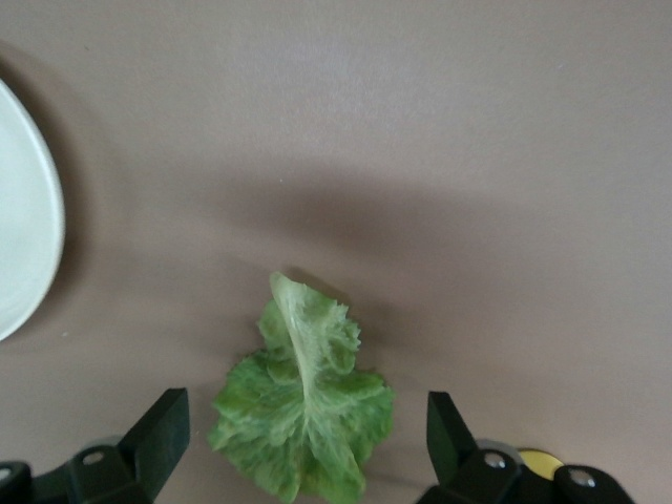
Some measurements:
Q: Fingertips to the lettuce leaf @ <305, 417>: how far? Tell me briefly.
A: The straight-line distance between the gripper tips and the lettuce leaf @ <305, 417> is 106 millimetres.
